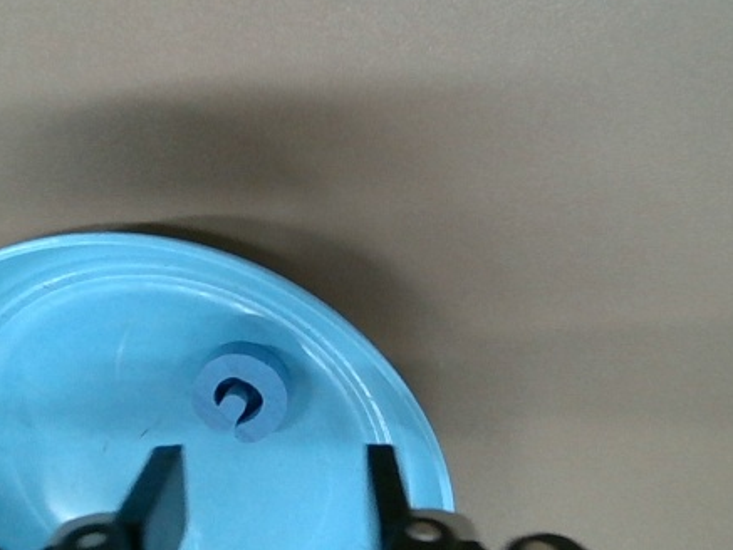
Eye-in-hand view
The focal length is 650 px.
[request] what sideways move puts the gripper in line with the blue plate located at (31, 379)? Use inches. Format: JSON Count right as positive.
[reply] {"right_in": -3.4}
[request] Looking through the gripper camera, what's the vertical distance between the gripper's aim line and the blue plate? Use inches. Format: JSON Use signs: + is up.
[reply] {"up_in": 0.3}
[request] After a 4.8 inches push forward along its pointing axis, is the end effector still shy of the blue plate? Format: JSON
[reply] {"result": false}
